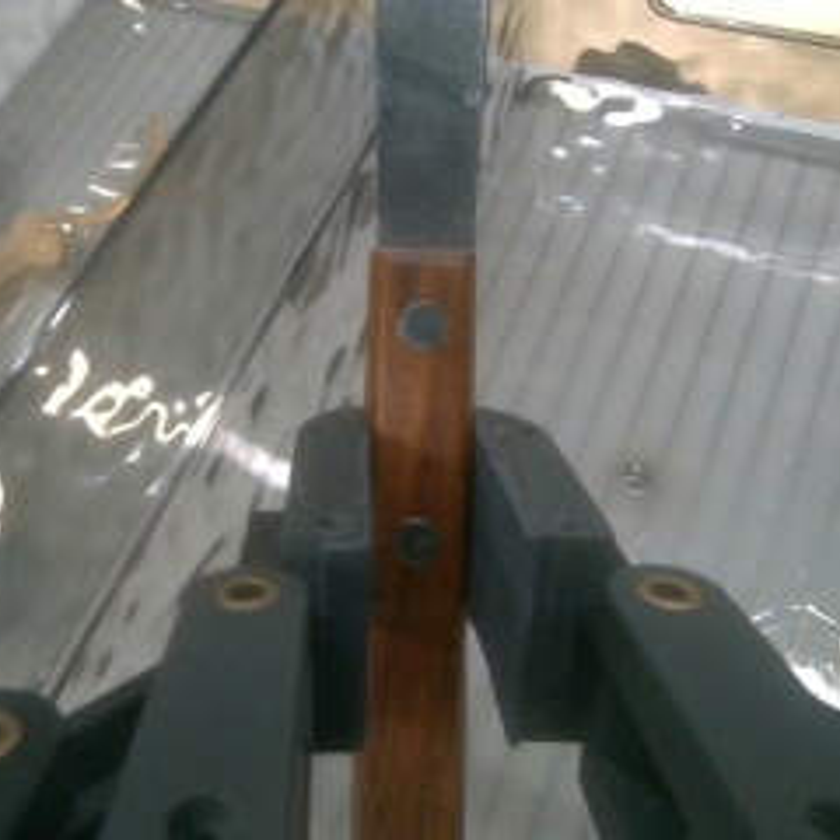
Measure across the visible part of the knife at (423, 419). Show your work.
Real span: about 1.1 cm
Opposite edges: (368, 418), (469, 421)
Span in the image = sqrt((469 - 368)^2 + (421 - 418)^2) = 101 px
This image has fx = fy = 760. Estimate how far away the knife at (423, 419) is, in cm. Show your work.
Distance = focal length * real span / span in the image = 760 * 1.1 / 101 = 8.3 cm
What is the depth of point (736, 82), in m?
0.23
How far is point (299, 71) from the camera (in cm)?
20.1
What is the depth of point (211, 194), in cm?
18.6
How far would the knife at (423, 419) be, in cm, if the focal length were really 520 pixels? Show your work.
Distance = focal length * real span / span in the image = 520 * 1.1 / 101 = 5.7 cm
